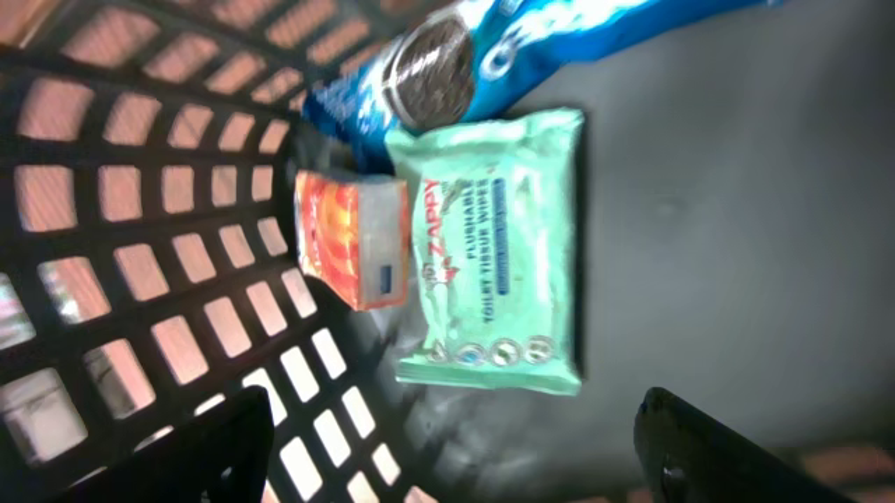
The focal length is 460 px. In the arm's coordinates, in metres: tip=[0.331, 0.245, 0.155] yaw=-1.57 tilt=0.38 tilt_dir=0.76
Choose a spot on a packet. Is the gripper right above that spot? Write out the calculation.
Packet: at (492, 166)
Spot straight below the gripper: (514, 286)
Gap right in the picture ≈ -0.011 m
Gap up in the picture ≈ 0.051 m
Picture right, in the arm's axes = (cos(yaw), sin(yaw)) = (cos(-1.57), sin(-1.57)) = (0.001, -1.000)
Picture up, in the arm's axes = (-sin(yaw), cos(yaw)) = (1.000, 0.001)
Move = gap right * picture right + gap up * picture up = -0.011 * (0.001, -1.000) + 0.051 * (1.000, 0.001) = (0.051, 0.011) m
Target = tip + move = (0.331, 0.245) + (0.051, 0.011) = (0.382, 0.256) m
Distance to move = sqrt(0.051^2 + 0.011^2) = 0.052 m
Lined up (within 0.02 m)? 0.052 >= 0.02, so no
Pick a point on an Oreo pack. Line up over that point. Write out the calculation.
Oreo pack: at (452, 74)
Spot straight below the gripper: (514, 286)
Gap right in the picture ≈ -0.027 m
Gap up in the picture ≈ 0.087 m
Picture right, in the arm's axes = (cos(yaw), sin(yaw)) = (cos(-1.57), sin(-1.57)) = (0.001, -1.000)
Picture up, in the arm's axes = (-sin(yaw), cos(yaw)) = (1.000, 0.001)
Move = gap right * picture right + gap up * picture up = -0.027 * (0.001, -1.000) + 0.087 * (1.000, 0.001) = (0.087, 0.027) m
Target = tip + move = (0.331, 0.245) + (0.087, 0.027) = (0.418, 0.272) m
Distance to move = sqrt(0.087^2 + 0.027^2) = 0.091 m
Lined up already (within 0.02 m)? 0.091 >= 0.02, so no
